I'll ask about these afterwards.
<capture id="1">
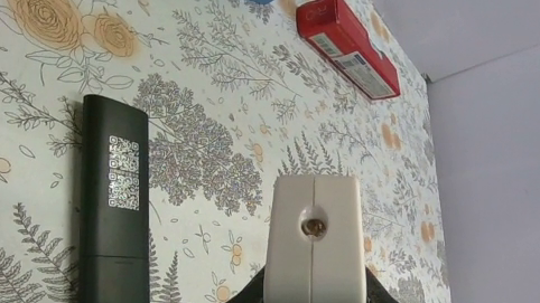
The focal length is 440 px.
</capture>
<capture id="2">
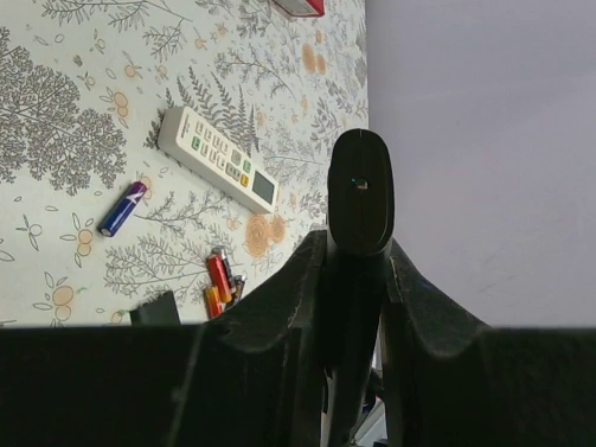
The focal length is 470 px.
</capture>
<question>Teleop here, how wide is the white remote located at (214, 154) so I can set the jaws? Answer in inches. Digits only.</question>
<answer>1.5</answer>
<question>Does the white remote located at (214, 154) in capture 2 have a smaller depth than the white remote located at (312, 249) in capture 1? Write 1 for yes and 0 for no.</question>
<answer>0</answer>
